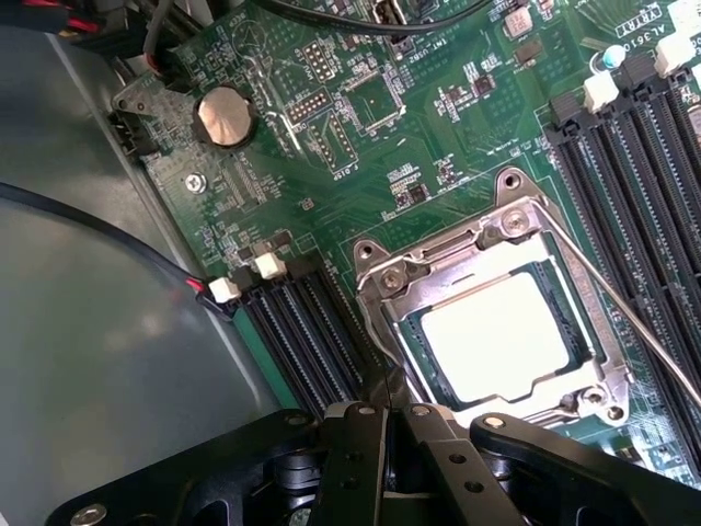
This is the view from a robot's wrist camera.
The segment joining the surface at [472, 192] and the surface at [68, 301] has a length of 129 millimetres.
Of the surface at [68, 301] and the surface at [150, 174], the one with the larger depth is the surface at [150, 174].
From the camera's viewpoint, the farther of the surface at [581, 242] and the surface at [573, 458] is the surface at [581, 242].
In the comparison between the surface at [314, 319] and the surface at [638, 495], the closer to the camera is the surface at [638, 495].
The segment joining the surface at [573, 458] and the surface at [314, 319] has a length of 102 millimetres.
